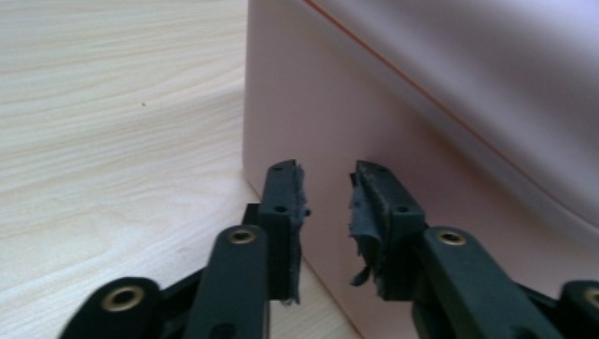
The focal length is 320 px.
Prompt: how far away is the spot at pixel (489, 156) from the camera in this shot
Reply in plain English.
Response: 7 cm from the camera.

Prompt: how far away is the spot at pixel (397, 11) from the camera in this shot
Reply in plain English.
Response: 10 cm from the camera.

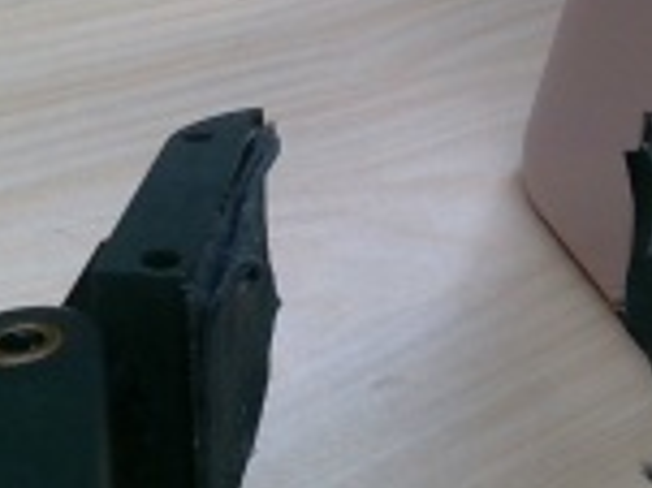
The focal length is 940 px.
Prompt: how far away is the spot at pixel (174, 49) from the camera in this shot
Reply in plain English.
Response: 25 cm from the camera.

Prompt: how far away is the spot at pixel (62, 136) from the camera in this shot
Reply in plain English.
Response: 23 cm from the camera.

